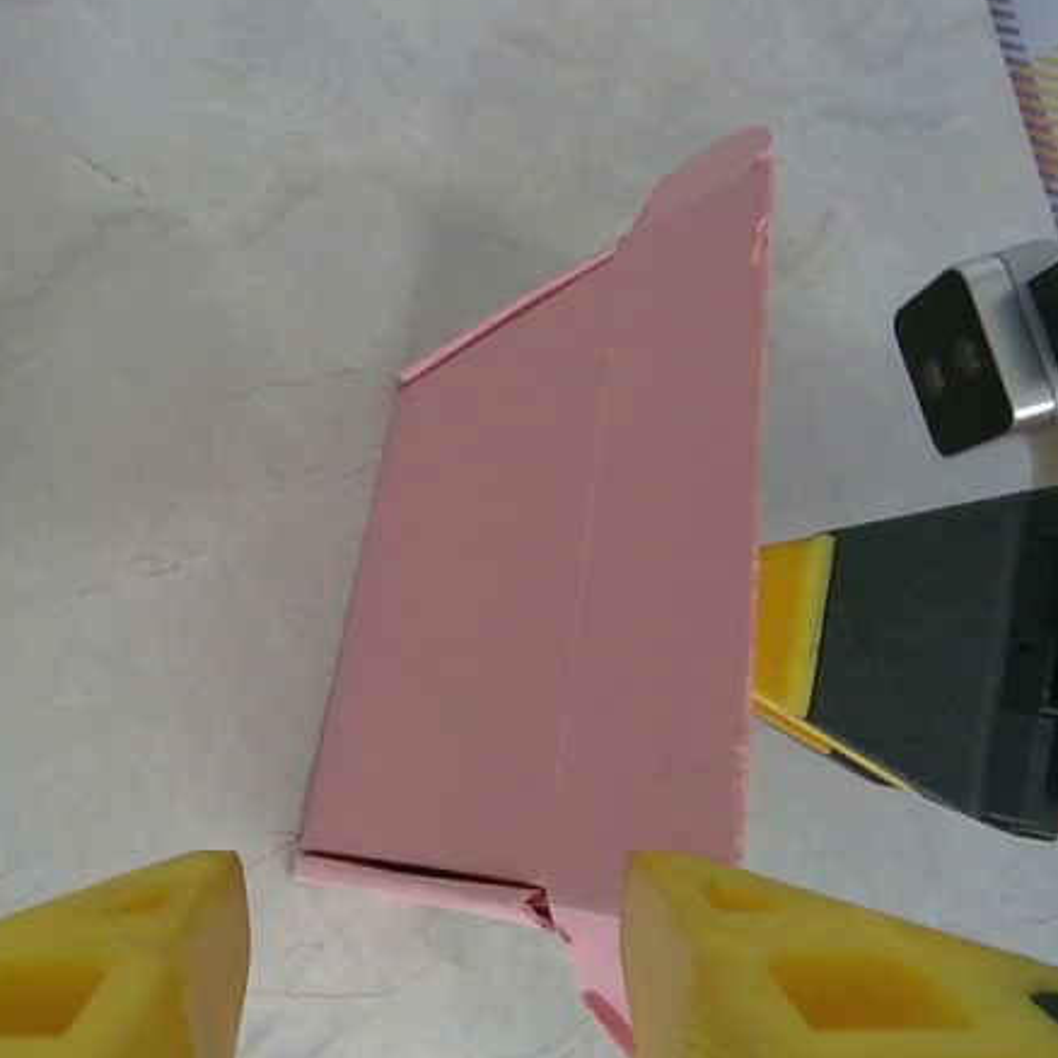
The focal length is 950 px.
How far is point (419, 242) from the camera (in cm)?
32.1
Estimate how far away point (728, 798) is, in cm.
14.8
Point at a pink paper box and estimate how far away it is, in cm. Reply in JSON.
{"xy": [539, 711], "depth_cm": 19.1}
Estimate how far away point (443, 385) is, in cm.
27.7
